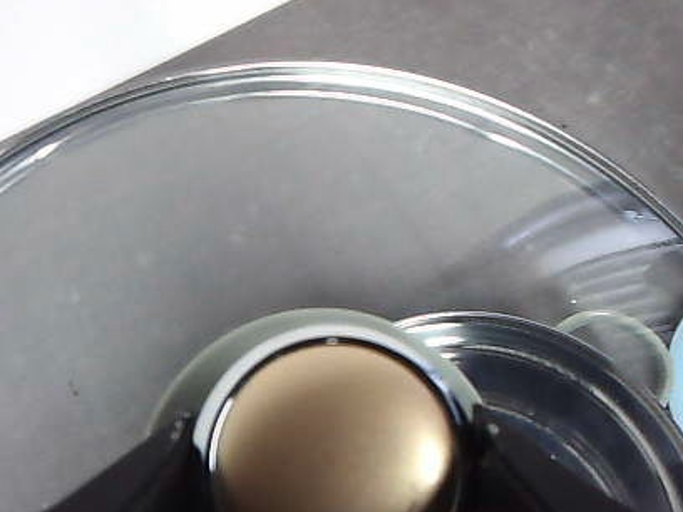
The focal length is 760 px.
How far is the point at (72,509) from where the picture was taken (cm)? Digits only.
9.2
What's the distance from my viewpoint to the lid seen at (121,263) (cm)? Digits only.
64.5
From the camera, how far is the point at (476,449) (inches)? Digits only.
4.6
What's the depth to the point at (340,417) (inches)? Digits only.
4.4
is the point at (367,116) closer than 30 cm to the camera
Nope
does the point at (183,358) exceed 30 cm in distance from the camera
Yep
